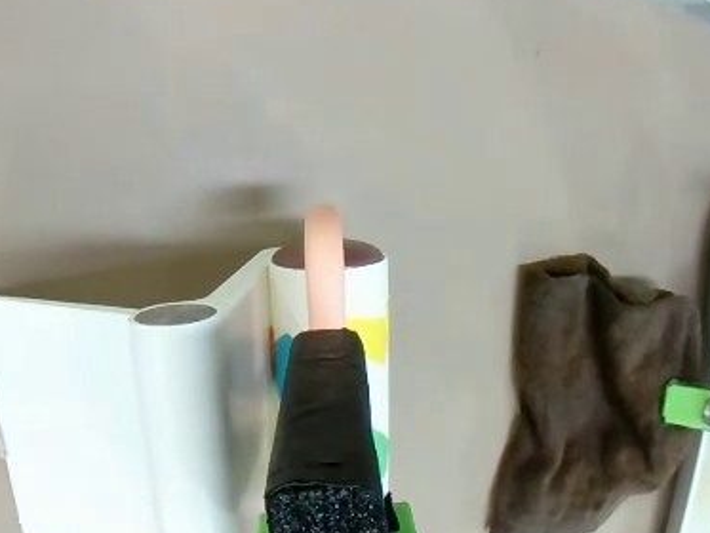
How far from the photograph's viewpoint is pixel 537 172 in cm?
34.2

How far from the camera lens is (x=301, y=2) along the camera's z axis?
0.266 metres

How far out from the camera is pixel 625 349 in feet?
1.146

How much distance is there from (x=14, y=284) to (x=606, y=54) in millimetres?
314

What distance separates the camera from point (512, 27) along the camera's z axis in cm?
31.9

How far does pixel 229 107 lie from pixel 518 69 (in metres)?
0.148

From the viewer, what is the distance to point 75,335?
0.202 m

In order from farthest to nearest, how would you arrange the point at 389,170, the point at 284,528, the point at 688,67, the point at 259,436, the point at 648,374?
the point at 688,67
the point at 648,374
the point at 389,170
the point at 259,436
the point at 284,528

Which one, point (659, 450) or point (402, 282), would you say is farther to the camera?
point (659, 450)

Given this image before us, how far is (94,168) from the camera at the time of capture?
23.7 cm

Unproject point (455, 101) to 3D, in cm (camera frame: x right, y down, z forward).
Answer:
(4.6, -7.6, 30.9)

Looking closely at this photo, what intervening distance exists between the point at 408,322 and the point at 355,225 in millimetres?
55

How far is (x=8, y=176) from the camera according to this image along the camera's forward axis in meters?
0.222

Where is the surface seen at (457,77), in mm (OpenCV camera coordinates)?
(47, -88, 308)

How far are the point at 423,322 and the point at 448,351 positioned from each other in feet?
0.075

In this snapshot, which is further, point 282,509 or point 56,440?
point 56,440

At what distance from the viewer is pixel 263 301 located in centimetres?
21.7

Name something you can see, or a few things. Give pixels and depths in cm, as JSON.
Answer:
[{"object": "stand", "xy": [105, 436], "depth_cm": 20.3}, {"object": "roll", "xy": [364, 296], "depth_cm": 23.0}]
